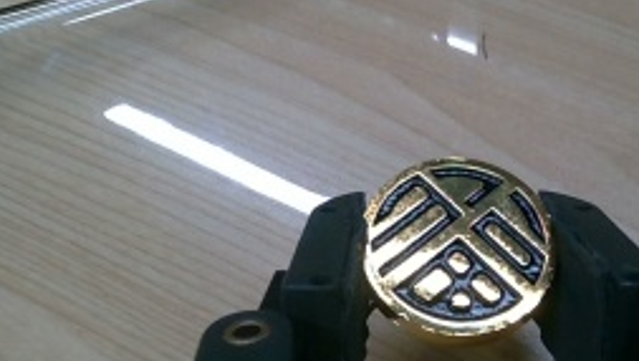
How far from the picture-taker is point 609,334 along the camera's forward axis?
0.065 meters

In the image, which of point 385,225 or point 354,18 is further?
point 354,18

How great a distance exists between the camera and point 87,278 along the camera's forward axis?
0.137m

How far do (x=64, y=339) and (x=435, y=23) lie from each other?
5.03 inches

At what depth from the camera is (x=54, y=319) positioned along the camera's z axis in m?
0.133

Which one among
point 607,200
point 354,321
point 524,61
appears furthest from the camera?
point 524,61

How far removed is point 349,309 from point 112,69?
12.8cm

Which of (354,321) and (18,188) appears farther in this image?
(18,188)

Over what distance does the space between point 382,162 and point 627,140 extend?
0.212 ft

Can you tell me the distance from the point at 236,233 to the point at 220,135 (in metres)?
0.031

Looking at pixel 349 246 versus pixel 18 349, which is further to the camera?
pixel 18 349

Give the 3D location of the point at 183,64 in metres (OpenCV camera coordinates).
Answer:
(-0.039, -0.034, 0.170)

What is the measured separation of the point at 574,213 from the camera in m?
0.084

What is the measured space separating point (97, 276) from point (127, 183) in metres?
0.026

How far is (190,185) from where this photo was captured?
0.147 meters

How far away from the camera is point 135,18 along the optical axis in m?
0.183

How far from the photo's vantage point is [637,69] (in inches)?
5.69

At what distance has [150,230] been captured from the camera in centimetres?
14.1

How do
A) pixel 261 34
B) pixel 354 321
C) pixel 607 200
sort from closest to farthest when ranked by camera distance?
pixel 354 321
pixel 607 200
pixel 261 34

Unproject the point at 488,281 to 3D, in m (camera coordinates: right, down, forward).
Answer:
(0.025, 0.015, 0.079)

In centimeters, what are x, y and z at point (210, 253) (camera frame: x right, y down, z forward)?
(-2.5, 1.8, 13.5)

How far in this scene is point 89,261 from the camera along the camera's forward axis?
0.140 m

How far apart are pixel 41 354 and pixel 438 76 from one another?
0.388 ft
